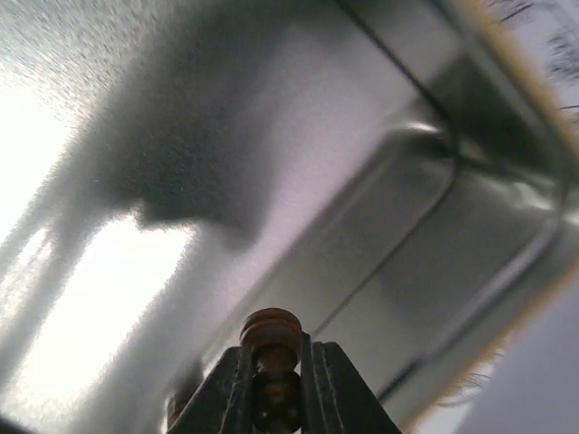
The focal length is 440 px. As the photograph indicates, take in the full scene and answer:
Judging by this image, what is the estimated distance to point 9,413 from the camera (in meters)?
0.135

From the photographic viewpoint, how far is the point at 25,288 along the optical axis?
121 mm

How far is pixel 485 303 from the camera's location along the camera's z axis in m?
0.104

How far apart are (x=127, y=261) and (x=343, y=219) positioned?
66 millimetres

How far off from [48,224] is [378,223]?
0.316 feet

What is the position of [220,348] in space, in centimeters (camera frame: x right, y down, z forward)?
(-2.3, 4.3, 14.4)

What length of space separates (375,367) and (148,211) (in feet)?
0.252

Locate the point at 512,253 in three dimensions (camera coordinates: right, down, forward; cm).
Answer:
(5.3, 0.9, 10.4)

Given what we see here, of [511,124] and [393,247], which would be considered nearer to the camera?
[511,124]

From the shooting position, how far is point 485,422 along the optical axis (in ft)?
0.644

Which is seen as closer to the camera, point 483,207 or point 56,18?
point 56,18

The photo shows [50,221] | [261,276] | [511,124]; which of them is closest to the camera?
[511,124]

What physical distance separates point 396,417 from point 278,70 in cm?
9.2

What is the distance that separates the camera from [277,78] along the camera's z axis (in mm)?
116

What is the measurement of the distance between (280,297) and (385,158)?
0.055m

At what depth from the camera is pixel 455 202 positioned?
0.131 m

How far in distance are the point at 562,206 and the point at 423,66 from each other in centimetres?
4.9

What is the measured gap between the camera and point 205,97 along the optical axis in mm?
113

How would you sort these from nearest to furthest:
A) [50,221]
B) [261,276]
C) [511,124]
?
[511,124] → [50,221] → [261,276]

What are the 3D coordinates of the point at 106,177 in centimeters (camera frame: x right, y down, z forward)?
(-4.9, -1.1, 11.5)

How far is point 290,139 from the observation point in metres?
0.123

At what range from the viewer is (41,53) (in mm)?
101

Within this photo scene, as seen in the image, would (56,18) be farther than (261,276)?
No
